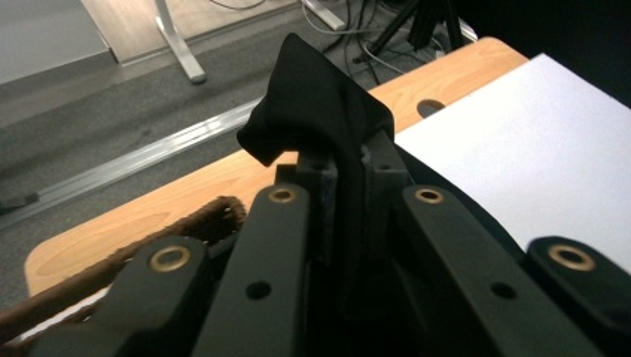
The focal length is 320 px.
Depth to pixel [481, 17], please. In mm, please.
About 1272 mm.
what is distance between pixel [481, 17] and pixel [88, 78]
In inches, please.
About 65.3 in.
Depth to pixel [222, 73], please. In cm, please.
About 145.1 cm.
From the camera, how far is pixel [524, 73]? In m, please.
About 0.526 m.
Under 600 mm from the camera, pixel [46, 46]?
No.
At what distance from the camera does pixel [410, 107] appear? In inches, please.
About 19.6 in.
